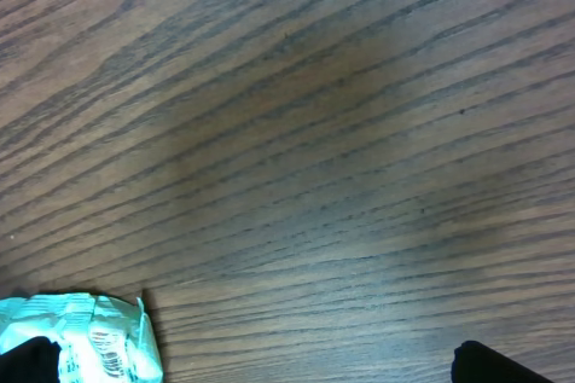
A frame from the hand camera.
Test item: indicate whether the packet at [109, 369] is located left or right of the gripper.
[A] right [B] left
[B]
In the approach direction, what's the distance between the fingertips and the packet at [109, 369]?
[A] 2.6 inches [B] 1.6 inches
[A]
What vertical offset, in the gripper frame, lies between the packet at [109, 369] and the gripper's approach axis?
[A] up: 2.8 inches [B] down: 2.8 inches
[B]
